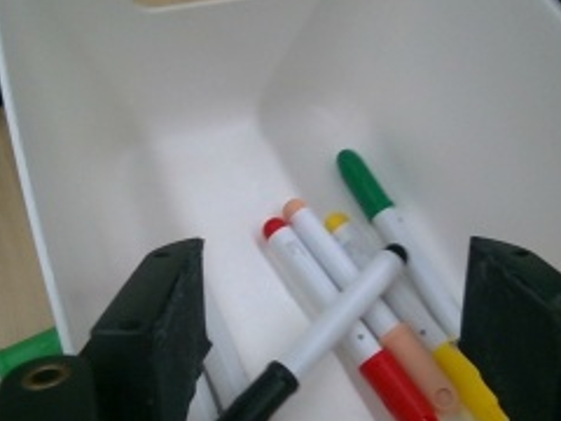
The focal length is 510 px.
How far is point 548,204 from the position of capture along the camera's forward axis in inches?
8.19

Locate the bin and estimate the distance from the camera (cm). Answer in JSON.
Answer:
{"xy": [499, 99], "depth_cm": 21.8}

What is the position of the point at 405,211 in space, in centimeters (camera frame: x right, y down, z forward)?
(7.2, 0.1, 29.0)

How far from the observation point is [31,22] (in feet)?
0.647

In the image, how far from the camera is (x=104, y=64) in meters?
0.253

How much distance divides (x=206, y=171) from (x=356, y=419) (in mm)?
159

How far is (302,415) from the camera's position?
238mm

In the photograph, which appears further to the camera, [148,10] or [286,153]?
[286,153]

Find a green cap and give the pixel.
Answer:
[26,349]

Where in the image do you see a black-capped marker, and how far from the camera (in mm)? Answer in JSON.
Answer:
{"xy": [323, 337], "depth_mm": 246}

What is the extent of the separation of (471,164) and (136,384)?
210 millimetres

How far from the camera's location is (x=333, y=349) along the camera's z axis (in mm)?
254

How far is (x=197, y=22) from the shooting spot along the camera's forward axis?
25.6 cm

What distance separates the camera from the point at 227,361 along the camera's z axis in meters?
0.244

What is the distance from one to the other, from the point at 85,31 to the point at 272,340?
0.169 meters

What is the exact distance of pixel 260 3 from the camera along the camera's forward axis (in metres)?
0.261

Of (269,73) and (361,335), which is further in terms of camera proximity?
(269,73)

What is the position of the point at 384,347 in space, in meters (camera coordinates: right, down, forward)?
(0.051, 0.067, 0.245)
